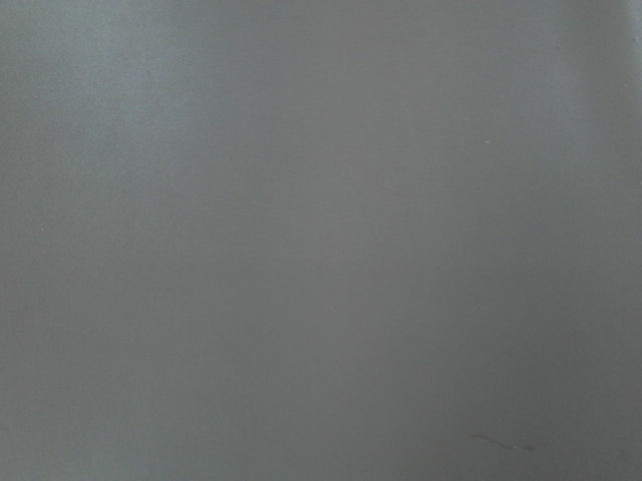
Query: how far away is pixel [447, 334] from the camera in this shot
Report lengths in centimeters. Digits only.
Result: 36.2
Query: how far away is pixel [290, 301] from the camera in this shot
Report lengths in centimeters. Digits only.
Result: 38.6
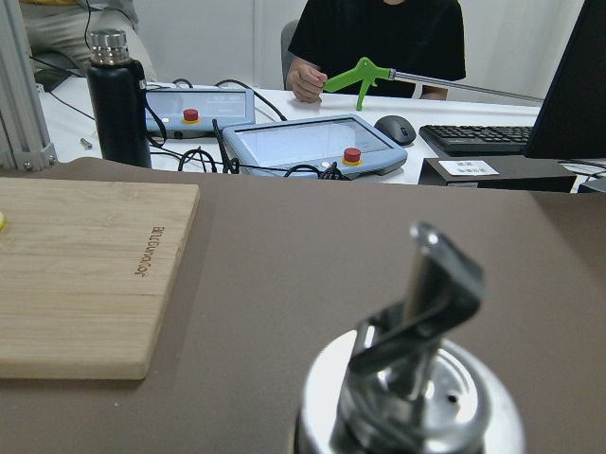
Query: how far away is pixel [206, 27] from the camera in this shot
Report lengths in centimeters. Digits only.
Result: 219.1
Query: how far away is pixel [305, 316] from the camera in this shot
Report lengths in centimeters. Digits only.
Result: 34.9
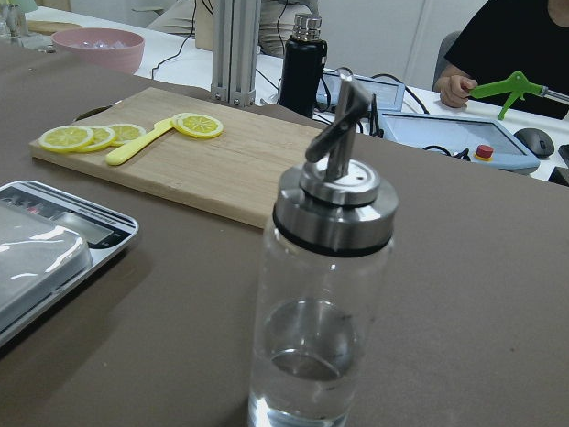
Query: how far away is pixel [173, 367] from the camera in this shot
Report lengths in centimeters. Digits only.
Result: 28.5
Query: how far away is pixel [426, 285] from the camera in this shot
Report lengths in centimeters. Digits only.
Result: 38.2
